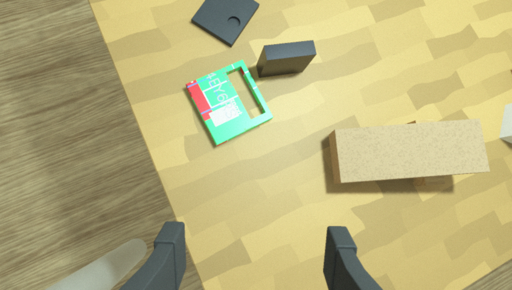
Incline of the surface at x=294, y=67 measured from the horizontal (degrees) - 90 degrees
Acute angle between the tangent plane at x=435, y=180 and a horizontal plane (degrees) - 0 degrees
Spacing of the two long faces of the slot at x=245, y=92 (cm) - 2.6 centimetres
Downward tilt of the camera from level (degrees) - 76 degrees
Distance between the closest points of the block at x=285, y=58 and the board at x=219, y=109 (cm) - 1.4 centimetres
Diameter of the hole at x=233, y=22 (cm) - 2.0 centimetres
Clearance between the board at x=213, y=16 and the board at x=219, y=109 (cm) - 3.0 centimetres
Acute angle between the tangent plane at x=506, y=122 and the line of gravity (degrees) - 0 degrees
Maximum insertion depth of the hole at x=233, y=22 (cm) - 0.6 centimetres
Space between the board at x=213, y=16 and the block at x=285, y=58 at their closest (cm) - 4.8 centimetres
